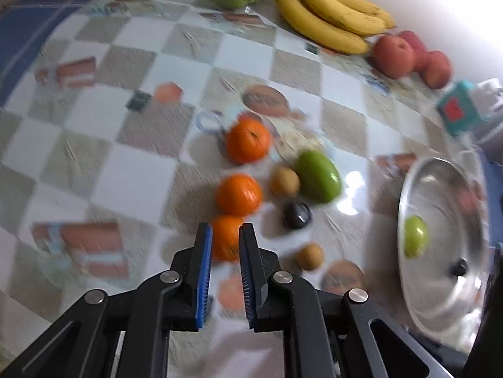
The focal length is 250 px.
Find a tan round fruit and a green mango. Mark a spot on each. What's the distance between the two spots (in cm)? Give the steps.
Tan round fruit: at (286, 183), depth ≈ 20.1 cm
Green mango: at (319, 176), depth ≈ 19.5 cm
Difference across the image ≈ 2.9 cm
Depth difference = 20.1 - 19.5 = 0.6 cm
Total distance = √(difference across the image² + depth difference²) = √(2.9² + 0.6²) = 3.0 cm
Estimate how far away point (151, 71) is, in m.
0.250
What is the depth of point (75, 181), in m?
0.196
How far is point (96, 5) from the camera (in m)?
0.293
